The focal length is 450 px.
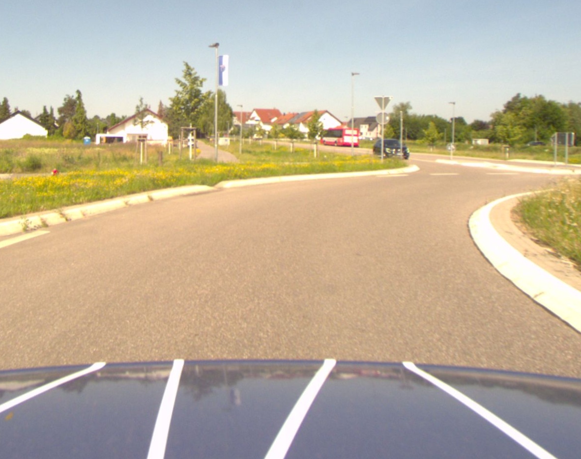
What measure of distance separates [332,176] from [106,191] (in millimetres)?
10329

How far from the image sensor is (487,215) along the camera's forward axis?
9854mm

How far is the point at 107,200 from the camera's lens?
9.69 meters

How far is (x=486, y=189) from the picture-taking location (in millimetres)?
15914

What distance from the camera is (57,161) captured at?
2453cm

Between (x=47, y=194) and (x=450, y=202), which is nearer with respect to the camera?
(x=47, y=194)

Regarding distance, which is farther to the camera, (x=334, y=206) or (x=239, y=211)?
(x=334, y=206)

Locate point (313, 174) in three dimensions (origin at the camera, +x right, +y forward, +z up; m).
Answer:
(0.79, 18.31, 2.18)

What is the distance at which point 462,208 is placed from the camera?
1175 cm

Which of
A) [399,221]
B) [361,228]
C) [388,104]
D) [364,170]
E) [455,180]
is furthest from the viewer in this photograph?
[388,104]

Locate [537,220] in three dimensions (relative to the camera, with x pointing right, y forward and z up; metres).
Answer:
(3.98, 8.93, 0.26)

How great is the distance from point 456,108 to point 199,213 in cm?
4339

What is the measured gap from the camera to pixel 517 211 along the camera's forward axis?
10.6 m

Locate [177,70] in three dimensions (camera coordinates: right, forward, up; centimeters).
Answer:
(-457, 1711, 639)

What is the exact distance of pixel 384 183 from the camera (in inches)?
679

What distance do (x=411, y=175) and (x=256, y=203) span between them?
11.8 metres

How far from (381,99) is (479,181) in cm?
657

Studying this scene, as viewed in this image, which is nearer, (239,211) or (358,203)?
(239,211)

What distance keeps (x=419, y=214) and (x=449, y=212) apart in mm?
856

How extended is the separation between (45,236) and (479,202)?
1042 centimetres

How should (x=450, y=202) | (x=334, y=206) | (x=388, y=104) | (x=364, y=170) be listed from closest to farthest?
(x=334, y=206) → (x=450, y=202) → (x=364, y=170) → (x=388, y=104)

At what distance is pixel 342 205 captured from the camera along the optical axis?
38.4ft

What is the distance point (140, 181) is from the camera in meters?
11.7
